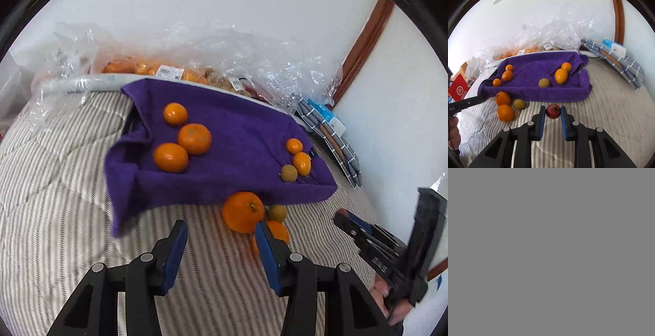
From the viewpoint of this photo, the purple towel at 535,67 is 28.3 centimetres away.
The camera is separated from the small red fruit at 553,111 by 10.8 centimetres.
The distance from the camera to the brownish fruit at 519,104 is 16.2 centimetres.
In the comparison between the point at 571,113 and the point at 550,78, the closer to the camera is the point at 571,113.
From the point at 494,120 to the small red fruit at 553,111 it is 16.1 centimetres.
